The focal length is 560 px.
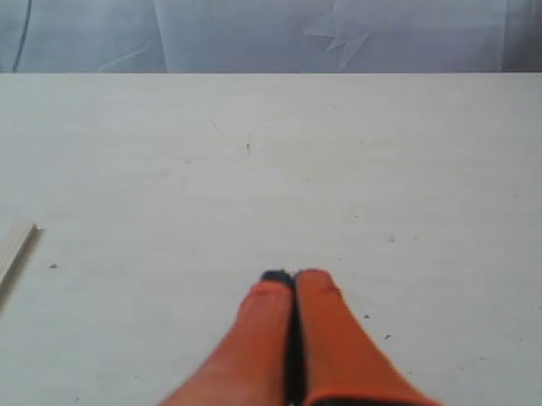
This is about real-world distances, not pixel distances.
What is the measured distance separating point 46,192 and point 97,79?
243 millimetres

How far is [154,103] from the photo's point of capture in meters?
0.63

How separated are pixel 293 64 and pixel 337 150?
311 millimetres

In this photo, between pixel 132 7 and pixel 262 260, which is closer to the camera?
pixel 262 260

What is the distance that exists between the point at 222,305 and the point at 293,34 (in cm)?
50.2

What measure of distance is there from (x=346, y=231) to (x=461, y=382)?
0.14 metres

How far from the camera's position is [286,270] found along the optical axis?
0.40 meters

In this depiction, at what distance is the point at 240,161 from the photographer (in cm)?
52.2

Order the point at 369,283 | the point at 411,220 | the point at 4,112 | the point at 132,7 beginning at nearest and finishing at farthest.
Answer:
the point at 369,283, the point at 411,220, the point at 4,112, the point at 132,7

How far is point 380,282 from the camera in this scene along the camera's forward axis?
1.260 ft

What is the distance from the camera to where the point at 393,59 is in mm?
771

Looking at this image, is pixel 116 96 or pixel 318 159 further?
pixel 116 96

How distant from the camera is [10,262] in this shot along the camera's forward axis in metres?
0.41

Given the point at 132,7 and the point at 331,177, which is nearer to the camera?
the point at 331,177

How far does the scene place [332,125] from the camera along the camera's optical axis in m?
0.57

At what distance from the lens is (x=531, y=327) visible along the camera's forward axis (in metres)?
0.35

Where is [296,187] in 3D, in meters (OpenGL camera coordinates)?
(0.022, 0.013, -0.483)

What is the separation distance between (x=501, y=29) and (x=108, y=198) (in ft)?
1.80

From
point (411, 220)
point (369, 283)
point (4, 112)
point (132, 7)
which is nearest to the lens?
point (369, 283)

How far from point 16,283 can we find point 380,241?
0.26 m

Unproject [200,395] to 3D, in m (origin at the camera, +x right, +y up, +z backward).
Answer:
(-0.009, -0.024, -0.074)

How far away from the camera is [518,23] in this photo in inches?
28.11

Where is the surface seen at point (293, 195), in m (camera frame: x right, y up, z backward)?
(0.019, 0.006, -0.472)
